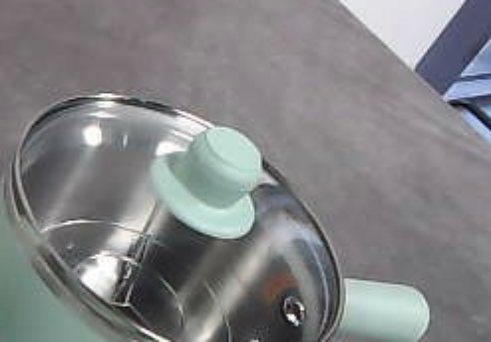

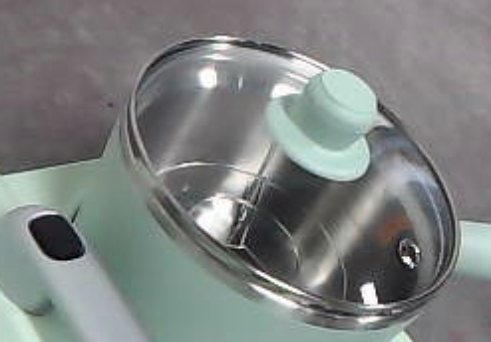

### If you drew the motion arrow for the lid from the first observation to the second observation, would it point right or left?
right

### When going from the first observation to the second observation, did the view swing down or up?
down

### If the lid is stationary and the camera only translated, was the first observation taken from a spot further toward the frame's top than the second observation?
yes

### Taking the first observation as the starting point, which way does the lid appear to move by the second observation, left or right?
right

